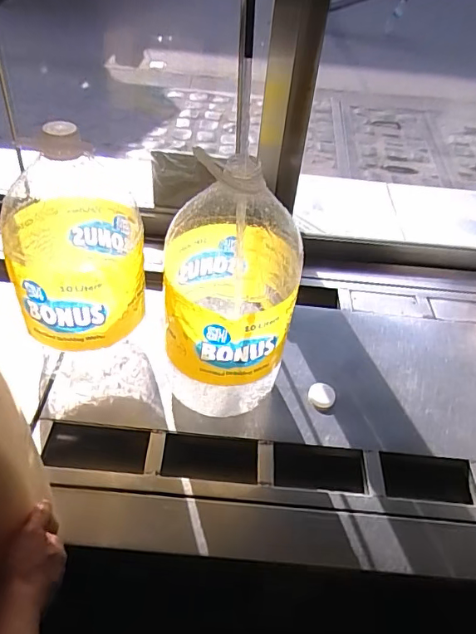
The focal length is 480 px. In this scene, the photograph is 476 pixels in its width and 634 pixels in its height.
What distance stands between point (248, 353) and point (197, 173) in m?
0.579

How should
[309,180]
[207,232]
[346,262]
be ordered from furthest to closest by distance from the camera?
[309,180] → [346,262] → [207,232]

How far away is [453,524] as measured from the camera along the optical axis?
74.9cm

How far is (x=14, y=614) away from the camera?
41.4 centimetres

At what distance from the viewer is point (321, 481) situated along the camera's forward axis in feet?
2.601

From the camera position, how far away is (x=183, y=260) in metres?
0.819

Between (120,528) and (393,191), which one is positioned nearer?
(120,528)

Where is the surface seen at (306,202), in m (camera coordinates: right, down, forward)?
(0.198, -0.328, 1.381)

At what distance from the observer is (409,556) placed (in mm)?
711

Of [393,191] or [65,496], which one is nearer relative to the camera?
[65,496]

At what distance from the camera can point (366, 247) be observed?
1.232 m

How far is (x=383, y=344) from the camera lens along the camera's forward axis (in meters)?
1.013

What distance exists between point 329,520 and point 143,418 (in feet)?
1.110

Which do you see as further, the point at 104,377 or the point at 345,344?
the point at 345,344

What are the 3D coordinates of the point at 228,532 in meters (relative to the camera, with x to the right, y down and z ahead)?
(-0.014, 0.315, 0.716)

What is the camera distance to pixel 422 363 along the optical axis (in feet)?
3.255

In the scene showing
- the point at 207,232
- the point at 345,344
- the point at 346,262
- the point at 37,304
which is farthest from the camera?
the point at 346,262

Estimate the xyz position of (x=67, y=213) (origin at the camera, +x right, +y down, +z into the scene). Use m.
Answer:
(-0.291, -0.177, 0.820)

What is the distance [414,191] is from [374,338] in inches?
31.78

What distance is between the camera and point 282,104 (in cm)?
108.0

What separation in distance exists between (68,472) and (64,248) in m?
0.370

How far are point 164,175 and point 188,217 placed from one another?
19.65 inches

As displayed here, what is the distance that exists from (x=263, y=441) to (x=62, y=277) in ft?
1.361
